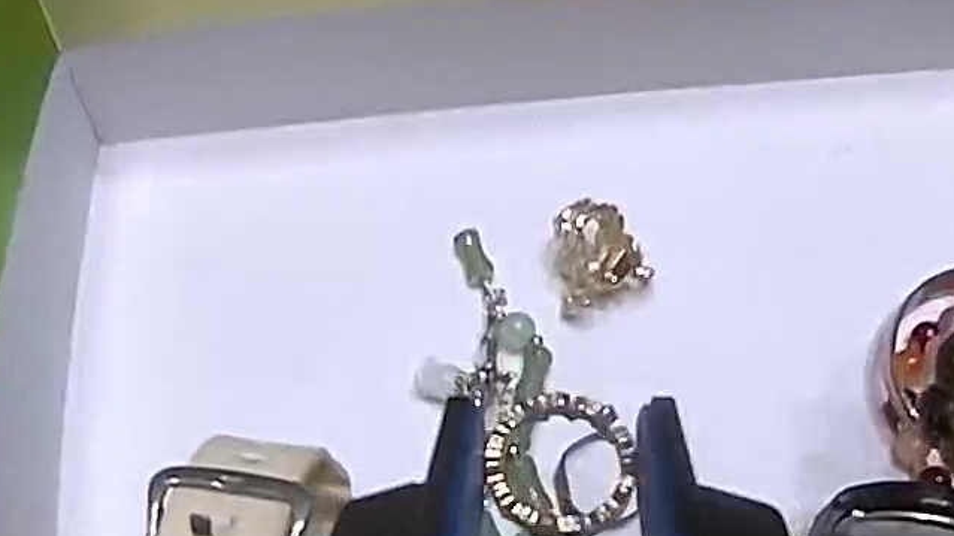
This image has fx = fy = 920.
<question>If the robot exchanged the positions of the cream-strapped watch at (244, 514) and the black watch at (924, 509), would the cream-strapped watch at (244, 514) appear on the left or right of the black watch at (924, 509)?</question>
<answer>right</answer>
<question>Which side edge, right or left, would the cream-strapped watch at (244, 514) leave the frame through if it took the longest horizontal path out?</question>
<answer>right</answer>
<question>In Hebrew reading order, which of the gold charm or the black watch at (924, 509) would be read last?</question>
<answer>the gold charm</answer>
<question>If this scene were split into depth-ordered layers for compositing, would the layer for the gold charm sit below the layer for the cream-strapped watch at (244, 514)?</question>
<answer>yes</answer>
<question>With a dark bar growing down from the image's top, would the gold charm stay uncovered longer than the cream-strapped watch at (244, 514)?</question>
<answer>no</answer>
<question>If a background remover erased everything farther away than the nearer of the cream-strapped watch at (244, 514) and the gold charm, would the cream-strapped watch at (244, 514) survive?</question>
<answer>yes</answer>
